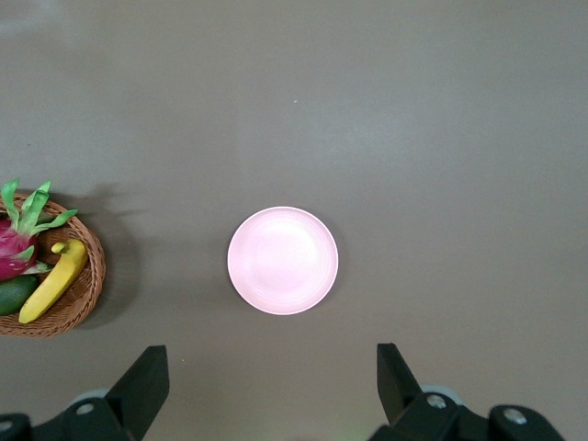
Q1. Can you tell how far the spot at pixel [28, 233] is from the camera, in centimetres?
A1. 57 centimetres.

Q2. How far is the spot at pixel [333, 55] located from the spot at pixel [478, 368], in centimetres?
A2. 65 centimetres.

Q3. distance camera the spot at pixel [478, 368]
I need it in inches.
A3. 27 inches.

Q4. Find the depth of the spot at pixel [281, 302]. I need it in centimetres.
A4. 65 centimetres.

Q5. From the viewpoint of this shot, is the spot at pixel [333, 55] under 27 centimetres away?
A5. No.

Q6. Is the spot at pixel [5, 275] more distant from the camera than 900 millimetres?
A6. No.

